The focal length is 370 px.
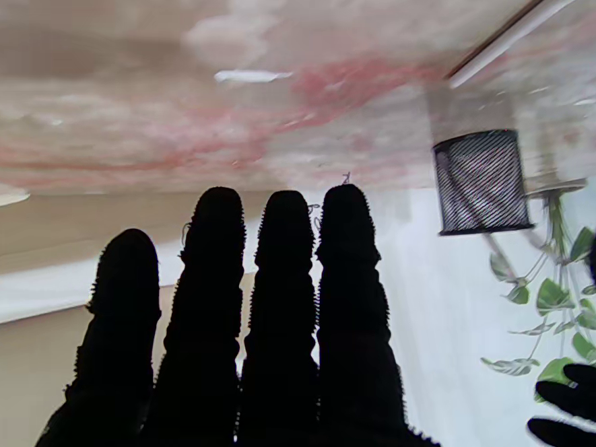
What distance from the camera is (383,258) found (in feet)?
2.28

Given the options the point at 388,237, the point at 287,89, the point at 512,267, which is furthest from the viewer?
the point at 512,267

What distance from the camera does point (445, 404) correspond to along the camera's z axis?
68.9 centimetres

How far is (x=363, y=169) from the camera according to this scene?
0.50 meters

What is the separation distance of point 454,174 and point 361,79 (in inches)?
8.32

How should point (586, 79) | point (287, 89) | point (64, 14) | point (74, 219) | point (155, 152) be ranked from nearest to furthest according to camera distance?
point (64, 14), point (287, 89), point (586, 79), point (155, 152), point (74, 219)

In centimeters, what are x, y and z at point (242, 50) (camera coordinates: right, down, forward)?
(-2.8, -8.6, 18.1)

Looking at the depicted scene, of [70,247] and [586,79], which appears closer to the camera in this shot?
[586,79]

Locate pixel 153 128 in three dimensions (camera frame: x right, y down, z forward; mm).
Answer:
(-109, -72, 273)

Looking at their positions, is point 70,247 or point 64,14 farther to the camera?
point 70,247

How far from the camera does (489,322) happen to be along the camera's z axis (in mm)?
800

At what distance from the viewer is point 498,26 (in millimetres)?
185

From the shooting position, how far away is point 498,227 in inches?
14.57

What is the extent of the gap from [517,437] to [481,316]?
9.97 inches

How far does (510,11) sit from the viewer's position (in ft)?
0.57

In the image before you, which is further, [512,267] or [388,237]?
[512,267]

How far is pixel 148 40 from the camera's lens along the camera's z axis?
0.541 feet

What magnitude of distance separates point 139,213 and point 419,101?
0.39 meters

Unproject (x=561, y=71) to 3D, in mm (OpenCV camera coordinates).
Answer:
(168, -97, 245)

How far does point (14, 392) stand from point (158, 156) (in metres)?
0.33

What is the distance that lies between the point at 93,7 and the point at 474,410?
85.0cm

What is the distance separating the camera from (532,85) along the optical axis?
0.26 meters

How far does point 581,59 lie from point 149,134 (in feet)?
0.96
